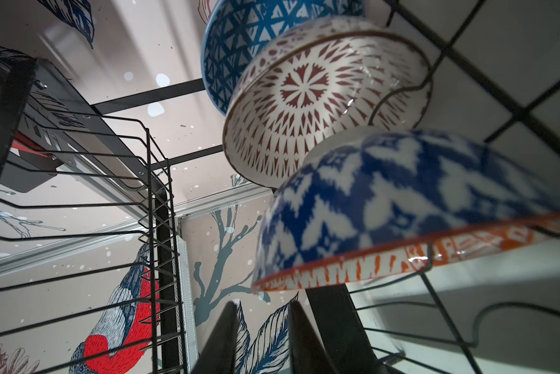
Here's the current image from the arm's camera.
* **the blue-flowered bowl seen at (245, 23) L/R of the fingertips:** left
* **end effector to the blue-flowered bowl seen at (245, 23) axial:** 11.5 cm
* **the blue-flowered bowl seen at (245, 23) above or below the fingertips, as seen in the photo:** above
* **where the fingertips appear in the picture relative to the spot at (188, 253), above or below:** below
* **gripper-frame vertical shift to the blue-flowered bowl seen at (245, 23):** up 11.7 cm
